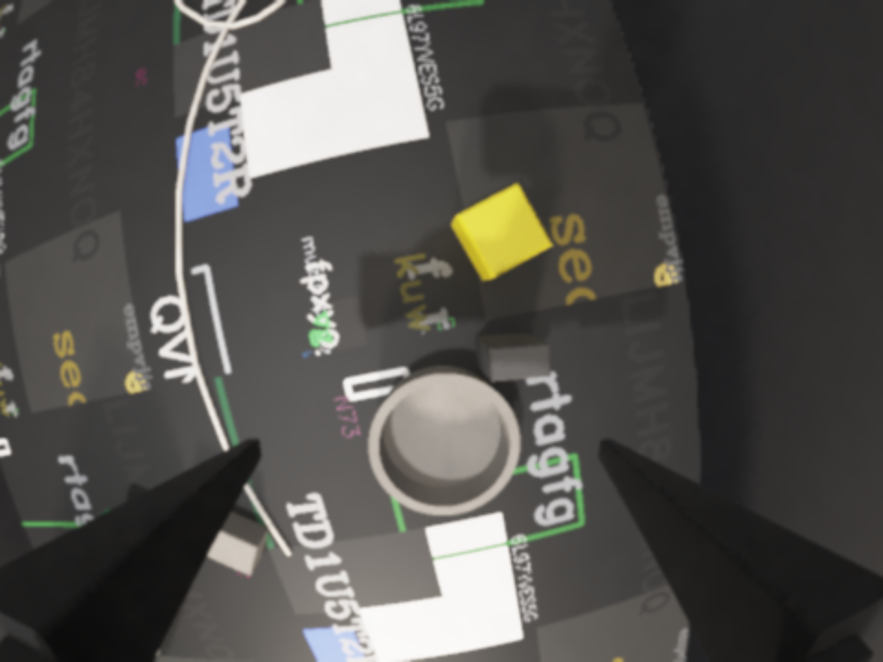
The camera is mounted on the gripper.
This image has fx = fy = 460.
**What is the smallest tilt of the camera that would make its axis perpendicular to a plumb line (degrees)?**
Around 84 degrees.

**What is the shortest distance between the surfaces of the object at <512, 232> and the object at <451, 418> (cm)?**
Around 5 cm.

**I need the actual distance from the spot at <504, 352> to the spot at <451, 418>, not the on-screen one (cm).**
Around 6 cm.

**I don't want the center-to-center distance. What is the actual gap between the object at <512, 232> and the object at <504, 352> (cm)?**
Around 3 cm.

